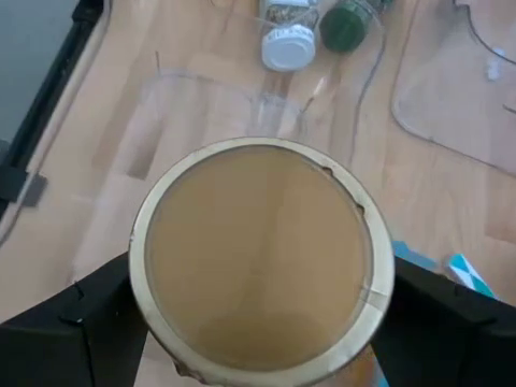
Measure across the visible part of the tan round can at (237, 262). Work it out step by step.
Actual size ≈ 5.8 cm
Opposite edges: (129, 262), (392, 262)
Size in pixels = 392 − 129 = 263 px
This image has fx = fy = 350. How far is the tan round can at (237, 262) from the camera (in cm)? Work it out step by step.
Depth = focal length × actual size / size in pixels = 350 × 5.8 / 263 = 7.7 cm
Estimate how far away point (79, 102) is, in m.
0.293
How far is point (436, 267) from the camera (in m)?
0.271
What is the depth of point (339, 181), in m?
0.083
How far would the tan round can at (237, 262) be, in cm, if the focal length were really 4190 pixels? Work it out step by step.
Depth = focal length × actual size / size in pixels = 4190 × 5.8 / 263 = 92.4 cm
